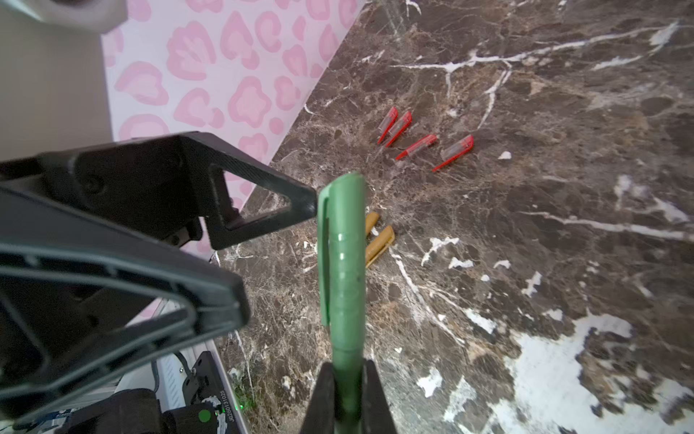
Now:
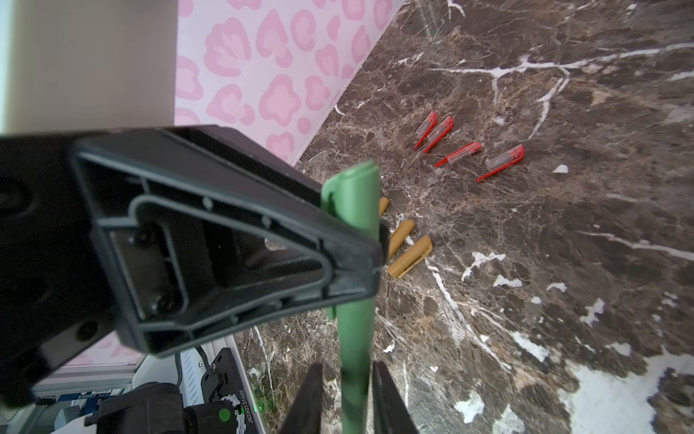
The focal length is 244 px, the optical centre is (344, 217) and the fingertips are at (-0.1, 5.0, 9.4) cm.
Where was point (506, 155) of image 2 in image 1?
[458, 145]
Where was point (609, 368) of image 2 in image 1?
[545, 333]
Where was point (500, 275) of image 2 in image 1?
[454, 258]
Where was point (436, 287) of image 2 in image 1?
[399, 273]
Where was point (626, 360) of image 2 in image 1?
[558, 324]
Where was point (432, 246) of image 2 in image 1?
[395, 236]
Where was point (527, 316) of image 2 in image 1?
[478, 293]
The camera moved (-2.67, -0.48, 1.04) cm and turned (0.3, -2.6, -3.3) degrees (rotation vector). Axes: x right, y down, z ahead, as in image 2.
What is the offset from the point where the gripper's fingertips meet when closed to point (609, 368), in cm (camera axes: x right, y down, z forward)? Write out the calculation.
In image 1: (545, 333)
Lens distortion: small
With the camera's turn undone = (545, 333) rotated by (-0.3, 2.6, 3.3) degrees = (557, 351)
Disparity in x = 557 - 609 = -52 px
Pixels from centre = 557 - 344 = 213 px
Depth = (focal length × move right - pixels from centre × move ahead) / disparity = (244 × (-2.67) - 213 × 1.04) / (-52) = (-651.48 - 221.52) / (-52) = -873 / (-52) = 16.8 cm
Right of the camera ≈ 18.4 cm
Down from the camera ≈ 9.8 cm
From the fingertips = (right, down, depth) - fingertips = (18.4, 9.8, 16.8) - (-0.1, 5.0, 9.4) = (18.5, 4.8, 7.4) cm
Would closing now pinch that exact spot? no
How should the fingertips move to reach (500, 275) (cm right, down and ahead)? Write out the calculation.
In image 1: (454, 258)
Lens distortion: small
With the camera's turn undone = (454, 258) rotated by (-0.3, 2.6, 3.3) degrees = (465, 267)
Disparity in x = 465 - 500 = -35 px
Pixels from centre = 465 - 344 = 121 px
Depth = (focal length × move right - pixels from centre × move ahead) / disparity = (244 × (-2.67) - 121 × 1.04) / (-35) = (-651.48 - 125.84) / (-35) = -777.32 / (-35) = 22.2 cm
Right of the camera ≈ 14.2 cm
Down from the camera ≈ 5.0 cm
From the fingertips = (right, down, depth) - fingertips = (14.2, 5.0, 22.2) - (-0.1, 5.0, 9.4) = (14.3, 0.0, 12.8) cm
Would closing now pinch that exact spot? no
